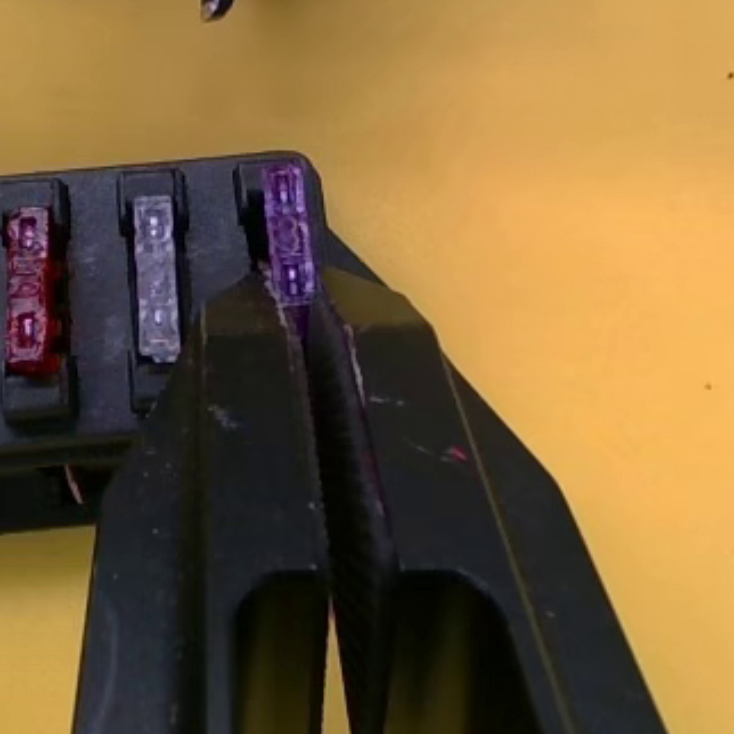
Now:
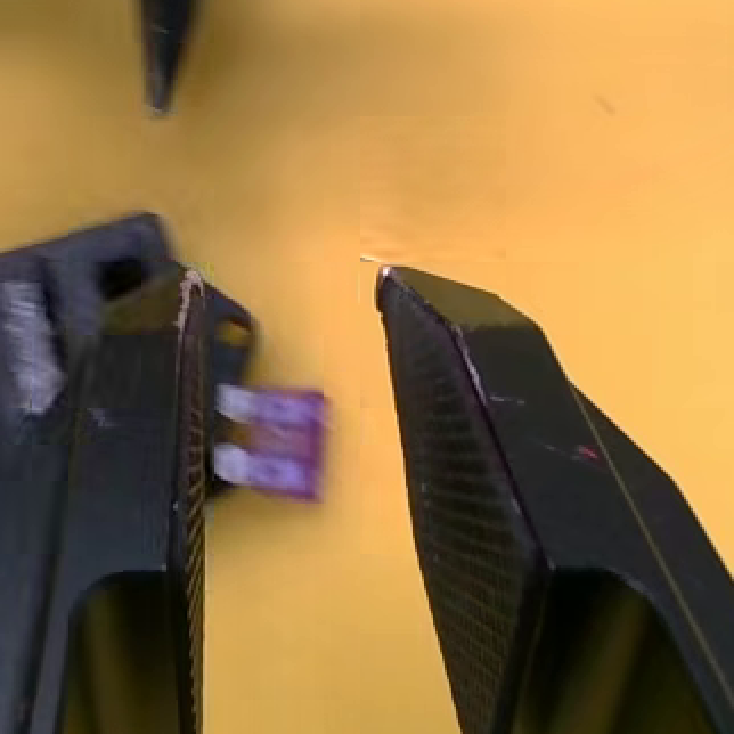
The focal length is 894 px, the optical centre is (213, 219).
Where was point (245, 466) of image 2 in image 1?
hidden
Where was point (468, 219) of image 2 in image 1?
[585, 179]
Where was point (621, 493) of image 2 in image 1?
on the gripper
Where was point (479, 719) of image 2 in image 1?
on the gripper
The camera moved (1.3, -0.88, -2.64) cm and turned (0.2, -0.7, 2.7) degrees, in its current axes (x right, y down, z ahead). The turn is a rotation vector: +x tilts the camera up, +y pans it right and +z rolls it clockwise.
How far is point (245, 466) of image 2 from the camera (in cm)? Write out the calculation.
Same point in image 1: hidden, so can't triangulate
Depth by eye ≈ 14.4 cm
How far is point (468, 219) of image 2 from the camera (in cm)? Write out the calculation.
Same point in image 1: (585, 179)
Lens distortion: small
Without the rotation = (585, 179) rotated by (-0.2, 0.7, -2.7) degrees = (596, 164)
Parallax in x = 596 - 468 = 128 px
Pixels from centre = 596 - 213 = 383 px
Depth = (focal length × move right - pixels from centre × move ahead) / parallax = (894 × 1.3 - 383 × (-2.64)) / 128 = (1162.2 - (-1011.12)) / 128 = 2173.32 / 128 = 17.0 cm
